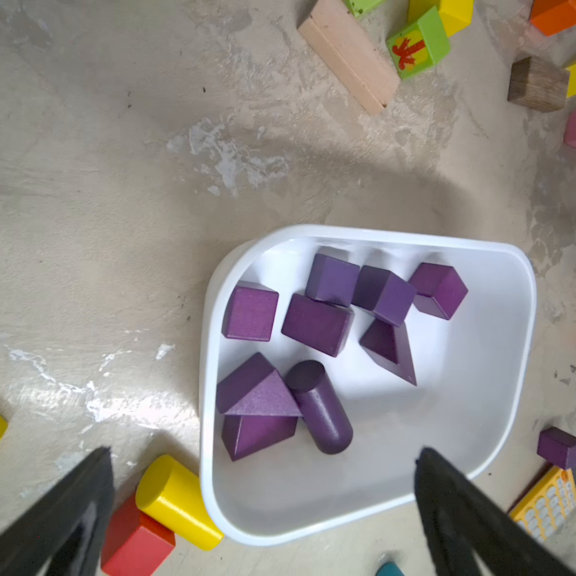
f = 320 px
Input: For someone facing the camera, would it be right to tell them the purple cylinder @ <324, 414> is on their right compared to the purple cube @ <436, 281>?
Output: Yes
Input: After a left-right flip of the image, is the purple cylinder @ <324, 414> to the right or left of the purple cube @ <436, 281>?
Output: Right
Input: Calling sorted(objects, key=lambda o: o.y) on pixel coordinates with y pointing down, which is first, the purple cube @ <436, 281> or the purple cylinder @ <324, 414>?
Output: The purple cube
